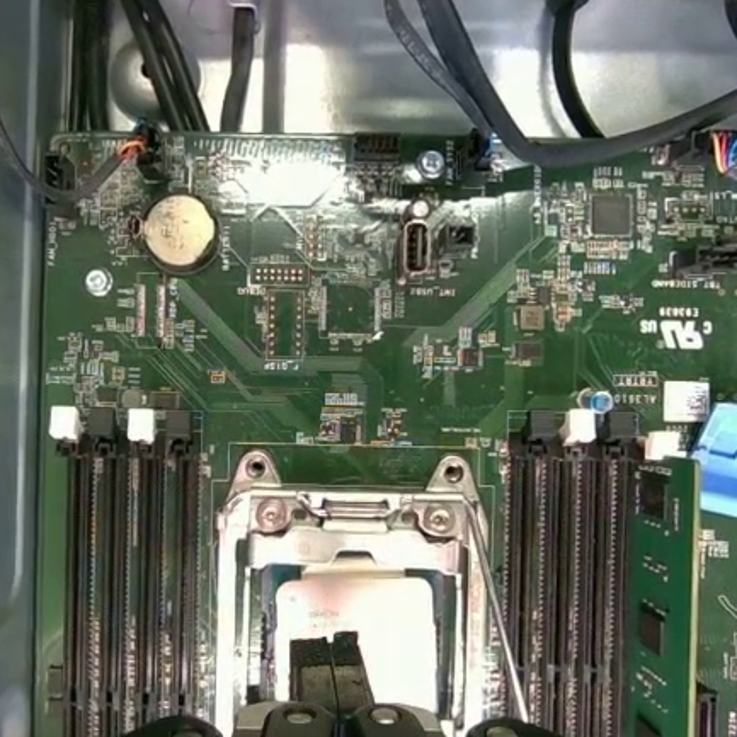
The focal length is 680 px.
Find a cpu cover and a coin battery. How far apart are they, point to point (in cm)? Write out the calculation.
Cpu cover: pixel (254, 552), depth ~ 18.6 cm
Coin battery: pixel (177, 234), depth ~ 18.8 cm
Gap across the image ~ 9.1 cm
Depth gap = 18.8 - 18.6 = 0.2 cm
Total distance = sqrt(gap across the image**2 + depth gap**2) = sqrt(9.1**2 + 0.2**2) = 9.1 cm
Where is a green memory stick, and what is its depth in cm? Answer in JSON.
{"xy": [659, 606], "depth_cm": 17.0}
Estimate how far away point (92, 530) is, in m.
0.19
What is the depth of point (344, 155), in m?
0.19
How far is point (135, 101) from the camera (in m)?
0.21
